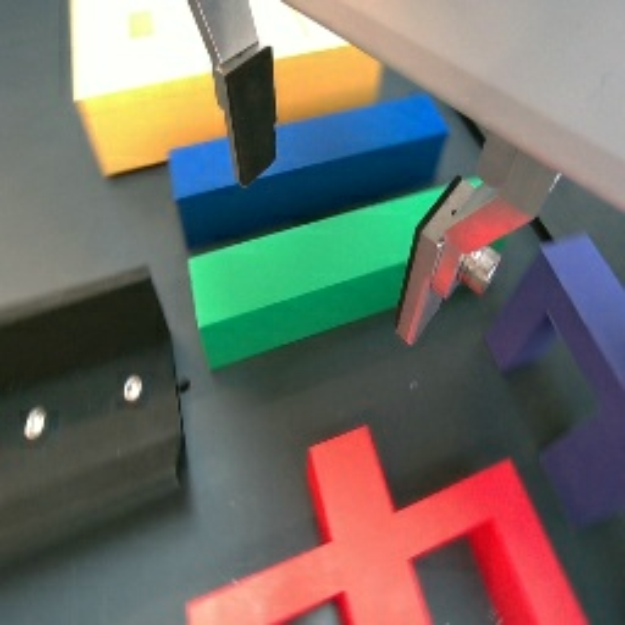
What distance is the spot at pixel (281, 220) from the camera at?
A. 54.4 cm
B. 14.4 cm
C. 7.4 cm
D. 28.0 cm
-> D. 28.0 cm
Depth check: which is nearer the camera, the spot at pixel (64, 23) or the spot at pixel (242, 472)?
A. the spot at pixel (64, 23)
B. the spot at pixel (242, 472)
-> B. the spot at pixel (242, 472)
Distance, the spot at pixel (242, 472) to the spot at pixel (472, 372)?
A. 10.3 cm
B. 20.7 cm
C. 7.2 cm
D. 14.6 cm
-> D. 14.6 cm
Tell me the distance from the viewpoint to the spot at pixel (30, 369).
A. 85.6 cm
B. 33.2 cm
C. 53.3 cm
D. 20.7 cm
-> D. 20.7 cm
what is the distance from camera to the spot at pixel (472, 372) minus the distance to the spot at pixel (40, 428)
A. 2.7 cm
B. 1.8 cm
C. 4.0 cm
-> C. 4.0 cm
